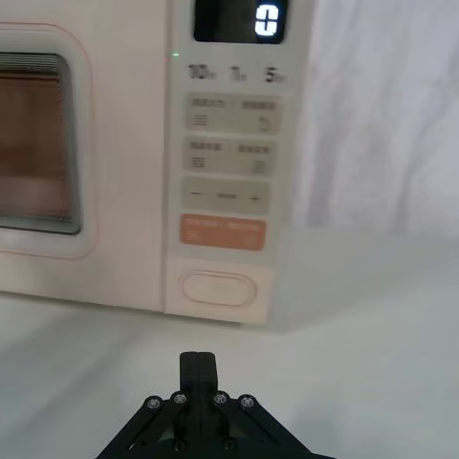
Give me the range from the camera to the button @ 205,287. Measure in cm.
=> 28.0
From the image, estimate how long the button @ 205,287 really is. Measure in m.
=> 0.053
